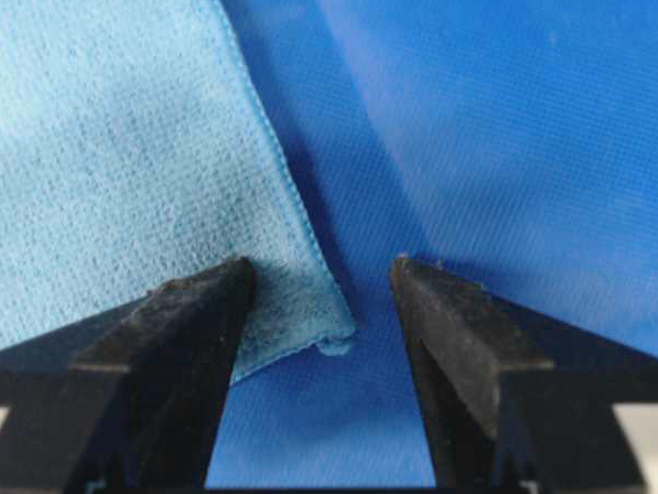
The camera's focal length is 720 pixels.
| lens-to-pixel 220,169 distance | 16 cm. |
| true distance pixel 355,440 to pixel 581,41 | 10 cm. |
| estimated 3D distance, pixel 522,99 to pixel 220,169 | 7 cm. |
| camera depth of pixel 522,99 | 16 cm. |
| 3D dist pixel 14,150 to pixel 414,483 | 11 cm. |
